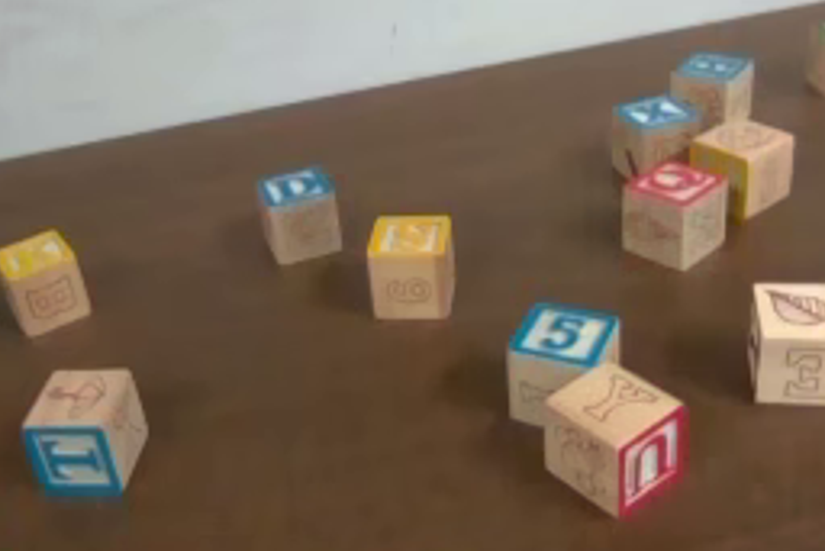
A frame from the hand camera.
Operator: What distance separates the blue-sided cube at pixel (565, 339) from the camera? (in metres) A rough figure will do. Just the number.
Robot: 0.35
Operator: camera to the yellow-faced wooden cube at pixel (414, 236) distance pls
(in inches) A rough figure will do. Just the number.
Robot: 16
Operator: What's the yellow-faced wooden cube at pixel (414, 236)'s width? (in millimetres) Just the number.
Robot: 33
